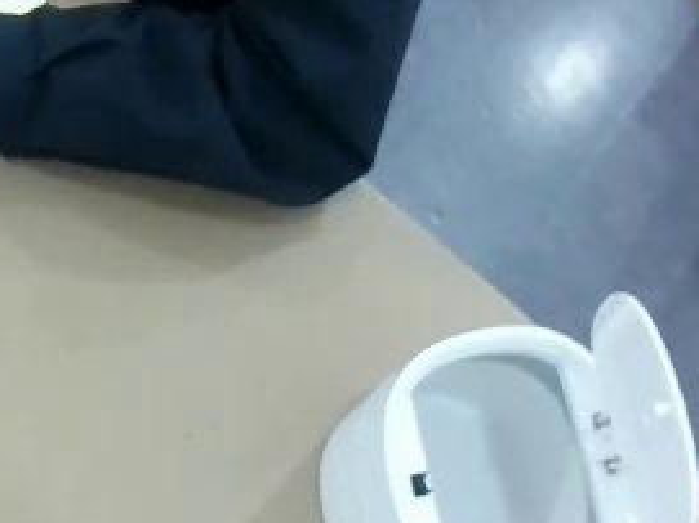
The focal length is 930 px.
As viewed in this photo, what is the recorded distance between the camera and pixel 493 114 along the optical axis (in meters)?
1.80

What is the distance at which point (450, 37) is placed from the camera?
1.84 m

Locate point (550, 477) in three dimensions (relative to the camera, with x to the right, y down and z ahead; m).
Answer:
(0.121, 0.124, 0.534)

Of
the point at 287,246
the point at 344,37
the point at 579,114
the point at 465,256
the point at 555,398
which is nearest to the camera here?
the point at 555,398

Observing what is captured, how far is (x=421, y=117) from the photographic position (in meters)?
1.75

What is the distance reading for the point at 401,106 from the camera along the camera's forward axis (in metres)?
1.75

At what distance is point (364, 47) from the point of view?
1.773ft

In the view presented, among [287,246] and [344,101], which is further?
[287,246]

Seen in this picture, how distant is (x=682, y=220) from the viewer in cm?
184.2

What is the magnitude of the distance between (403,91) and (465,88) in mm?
132

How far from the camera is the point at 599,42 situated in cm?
194.7

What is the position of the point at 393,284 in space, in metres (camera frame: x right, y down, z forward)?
(0.029, 0.015, 0.604)

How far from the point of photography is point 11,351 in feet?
1.72

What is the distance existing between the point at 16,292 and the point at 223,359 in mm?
132

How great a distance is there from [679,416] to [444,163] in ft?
4.58

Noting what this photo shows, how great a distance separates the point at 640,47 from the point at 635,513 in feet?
5.66

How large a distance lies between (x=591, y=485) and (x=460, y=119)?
1370mm

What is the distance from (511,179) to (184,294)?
50.03 inches

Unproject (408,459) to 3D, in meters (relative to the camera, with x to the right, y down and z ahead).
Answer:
(0.029, 0.092, 0.431)

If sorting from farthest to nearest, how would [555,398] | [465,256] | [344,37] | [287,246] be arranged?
[465,256] → [287,246] → [344,37] → [555,398]

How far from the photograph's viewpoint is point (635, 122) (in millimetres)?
1894

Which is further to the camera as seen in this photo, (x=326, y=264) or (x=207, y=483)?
(x=326, y=264)
